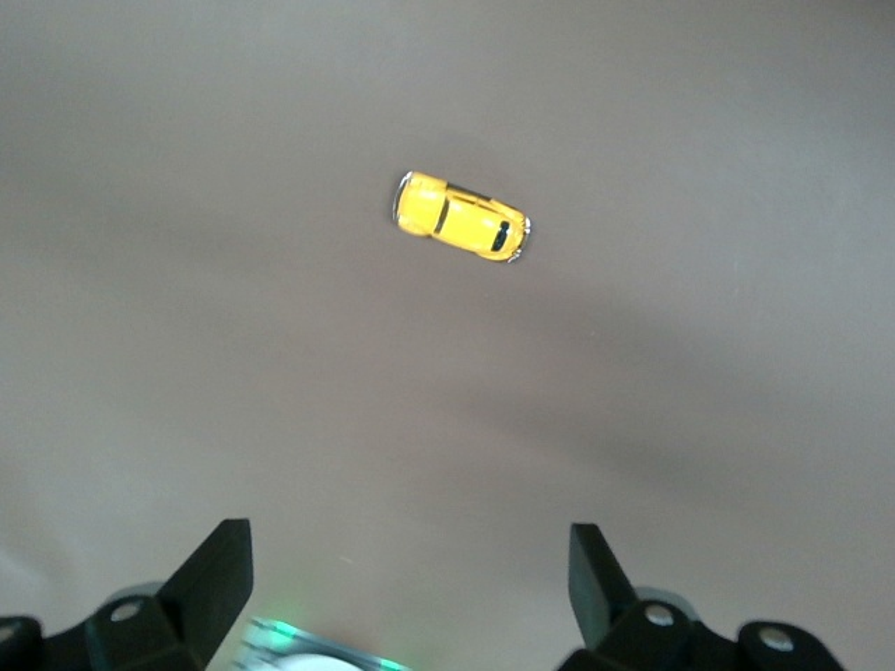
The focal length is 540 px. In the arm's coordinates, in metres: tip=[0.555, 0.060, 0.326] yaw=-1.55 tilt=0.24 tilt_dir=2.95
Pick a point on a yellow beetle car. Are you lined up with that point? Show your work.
Yellow beetle car: at (434, 208)
Where the gripper would land: (453, 275)
Gap right in the picture ≈ -0.013 m
Gap up in the picture ≈ 0.062 m
Picture right, in the arm's axes = (cos(yaw), sin(yaw)) = (cos(-1.55), sin(-1.55)) = (0.021, -1.000)
Picture up, in the arm's axes = (-sin(yaw), cos(yaw)) = (1.000, 0.021)
Move = gap right * picture right + gap up * picture up = -0.013 * (0.021, -1.000) + 0.062 * (1.000, 0.021) = (0.062, 0.014) m
New position = tip + move = (0.555, 0.060) + (0.062, 0.014) = (0.617, 0.074) m
Length of the move = sqrt(0.062^2 + 0.014^2) = 0.064 m
Lined up (within 0.02 m)? 0.064 >= 0.02, so no
